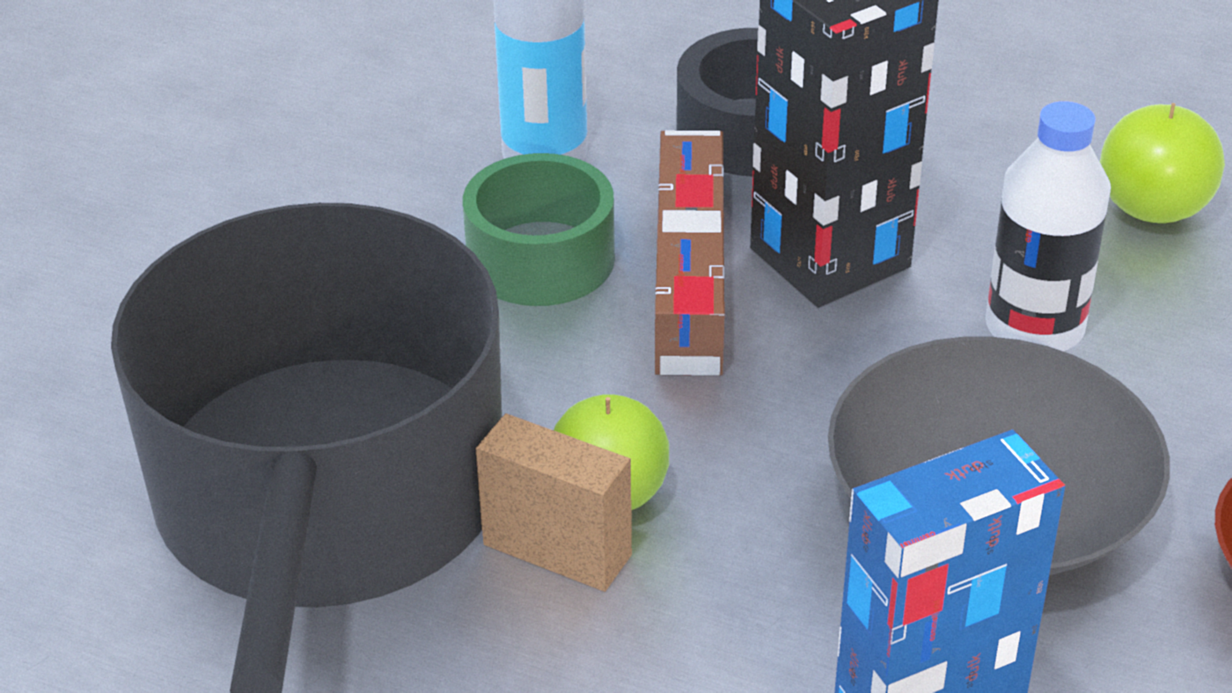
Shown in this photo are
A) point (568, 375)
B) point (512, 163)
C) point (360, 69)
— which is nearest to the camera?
point (568, 375)

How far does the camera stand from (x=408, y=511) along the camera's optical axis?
3.488 feet

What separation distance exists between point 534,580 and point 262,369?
0.752ft

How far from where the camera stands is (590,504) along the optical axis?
105.5cm

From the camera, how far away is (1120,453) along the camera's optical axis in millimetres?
1138

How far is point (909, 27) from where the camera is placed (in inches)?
46.00

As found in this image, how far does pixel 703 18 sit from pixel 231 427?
518mm

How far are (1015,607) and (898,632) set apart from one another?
0.211 ft

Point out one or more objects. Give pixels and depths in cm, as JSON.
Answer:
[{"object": "bowl", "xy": [999, 397], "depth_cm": 118.0}, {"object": "box", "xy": [555, 501], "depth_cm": 106.7}]

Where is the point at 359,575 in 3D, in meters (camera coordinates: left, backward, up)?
(0.132, -1.077, -0.118)

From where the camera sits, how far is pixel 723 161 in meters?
1.367

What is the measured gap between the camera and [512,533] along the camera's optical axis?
43.34 inches

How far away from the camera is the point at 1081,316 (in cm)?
122.5

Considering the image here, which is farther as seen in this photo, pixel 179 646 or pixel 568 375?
pixel 568 375

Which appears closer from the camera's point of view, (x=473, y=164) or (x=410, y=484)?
(x=410, y=484)

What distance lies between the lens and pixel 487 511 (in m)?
1.100

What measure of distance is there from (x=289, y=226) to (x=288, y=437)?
0.391 ft

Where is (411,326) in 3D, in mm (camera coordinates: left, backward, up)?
(117, -1201, 11)
